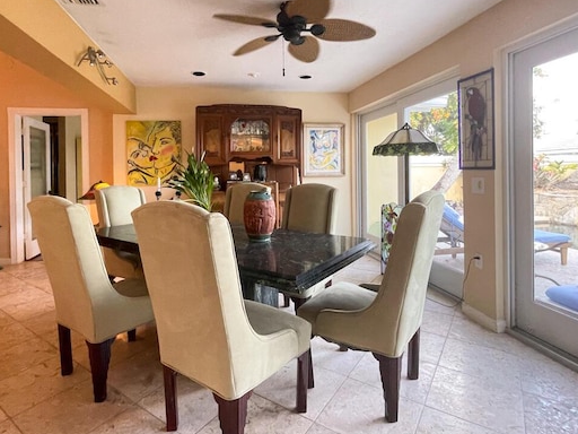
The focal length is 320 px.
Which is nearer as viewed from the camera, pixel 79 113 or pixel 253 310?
pixel 253 310

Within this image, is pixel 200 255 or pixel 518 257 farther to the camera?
pixel 518 257

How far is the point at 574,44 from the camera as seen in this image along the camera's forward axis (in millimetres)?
2000

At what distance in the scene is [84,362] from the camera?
6.46 feet

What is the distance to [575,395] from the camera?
177 cm

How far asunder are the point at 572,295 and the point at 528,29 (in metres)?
1.70

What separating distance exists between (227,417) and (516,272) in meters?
2.28

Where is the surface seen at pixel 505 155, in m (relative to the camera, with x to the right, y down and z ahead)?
(1.54, -0.45, 2.40)

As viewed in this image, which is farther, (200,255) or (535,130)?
(535,130)

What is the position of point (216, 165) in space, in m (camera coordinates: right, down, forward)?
(-1.02, -0.72, 4.45)

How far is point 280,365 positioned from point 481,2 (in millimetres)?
2710

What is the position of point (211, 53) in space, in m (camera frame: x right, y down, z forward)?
(-0.79, -1.67, 3.21)

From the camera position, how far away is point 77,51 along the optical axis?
2564 millimetres

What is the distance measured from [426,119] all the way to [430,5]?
4.24 feet

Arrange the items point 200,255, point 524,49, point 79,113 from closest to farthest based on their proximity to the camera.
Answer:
1. point 200,255
2. point 524,49
3. point 79,113

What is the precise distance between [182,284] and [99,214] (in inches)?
71.6

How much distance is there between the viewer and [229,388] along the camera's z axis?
1143mm

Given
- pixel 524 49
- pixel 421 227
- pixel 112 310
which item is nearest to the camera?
pixel 421 227

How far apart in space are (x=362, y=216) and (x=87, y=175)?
13.3ft

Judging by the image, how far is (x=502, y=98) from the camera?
238 cm

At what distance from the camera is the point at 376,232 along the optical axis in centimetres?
479

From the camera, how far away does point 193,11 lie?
235cm

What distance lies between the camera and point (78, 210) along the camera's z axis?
146 centimetres
